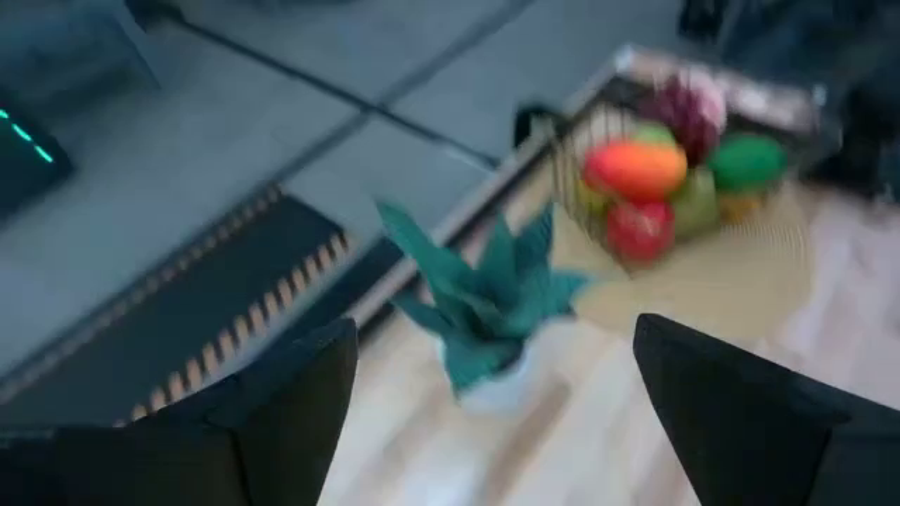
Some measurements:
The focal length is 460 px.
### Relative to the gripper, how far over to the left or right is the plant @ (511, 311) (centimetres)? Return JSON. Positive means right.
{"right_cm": 3.7}

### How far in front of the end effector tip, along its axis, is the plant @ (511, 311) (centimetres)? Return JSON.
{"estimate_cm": 25.0}

